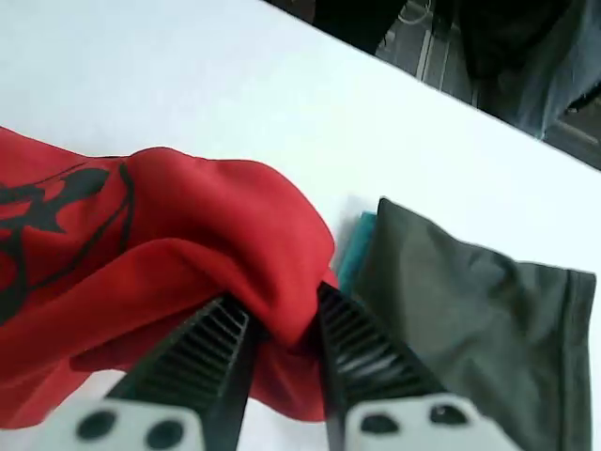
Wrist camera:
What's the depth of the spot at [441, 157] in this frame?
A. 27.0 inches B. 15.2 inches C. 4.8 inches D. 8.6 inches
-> B
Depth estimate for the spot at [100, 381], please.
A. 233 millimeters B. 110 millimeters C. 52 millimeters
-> A
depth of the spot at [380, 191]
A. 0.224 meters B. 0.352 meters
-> B
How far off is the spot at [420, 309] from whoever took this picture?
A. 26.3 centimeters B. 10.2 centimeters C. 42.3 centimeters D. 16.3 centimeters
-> A
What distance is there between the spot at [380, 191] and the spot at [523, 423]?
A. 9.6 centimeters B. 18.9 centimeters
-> B
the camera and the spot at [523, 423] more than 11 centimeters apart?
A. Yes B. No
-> A
